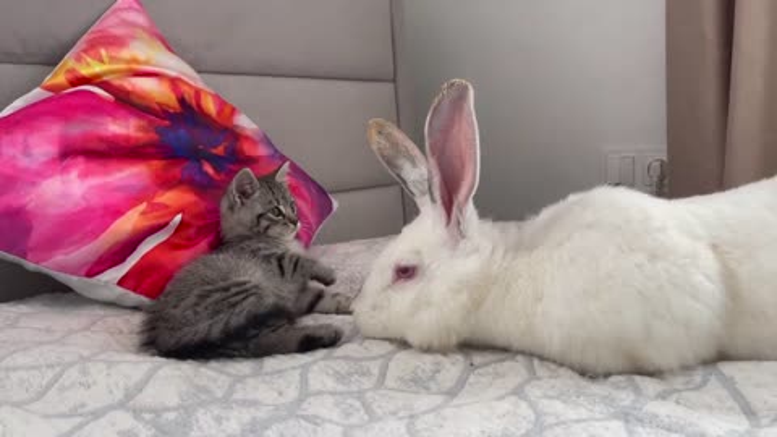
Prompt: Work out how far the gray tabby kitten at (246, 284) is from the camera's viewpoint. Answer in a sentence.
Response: From the lens, the gray tabby kitten at (246, 284) is about 1043 millimeters away.

